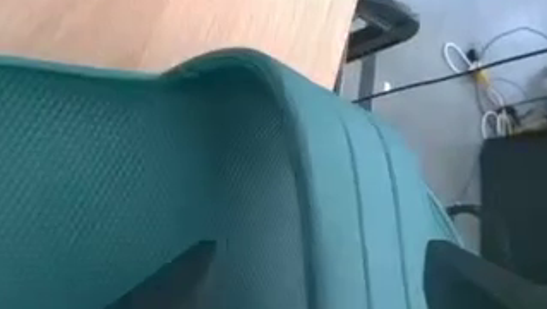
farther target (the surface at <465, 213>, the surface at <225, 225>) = The surface at <465, 213>.
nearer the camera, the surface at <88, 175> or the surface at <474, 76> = The surface at <88, 175>.
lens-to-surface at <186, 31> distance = 17.1 cm.
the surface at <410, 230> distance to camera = 14.1 cm.
